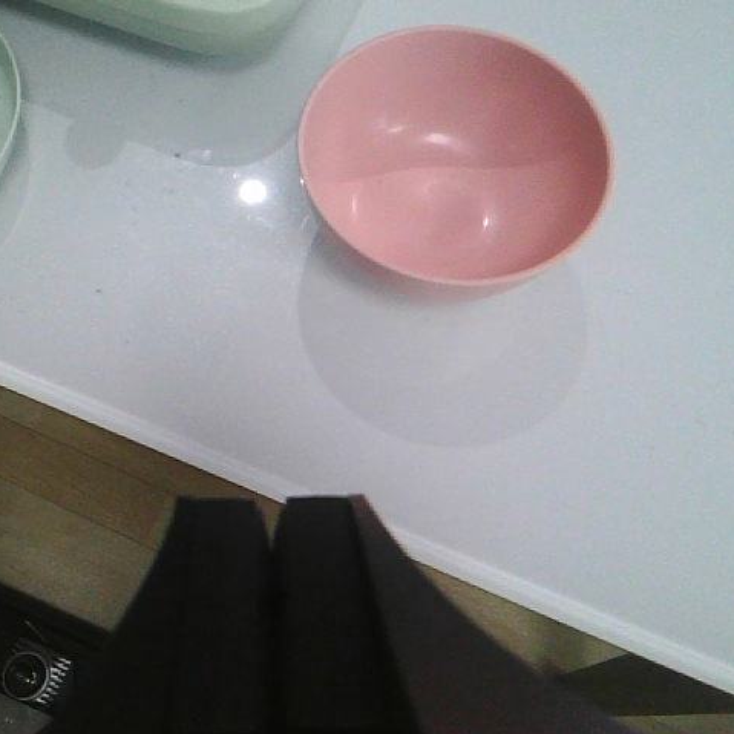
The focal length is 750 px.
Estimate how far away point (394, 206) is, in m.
0.381
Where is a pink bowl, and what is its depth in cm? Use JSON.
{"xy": [454, 154], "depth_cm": 38.1}
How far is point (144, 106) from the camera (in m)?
0.409
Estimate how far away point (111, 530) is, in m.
1.129
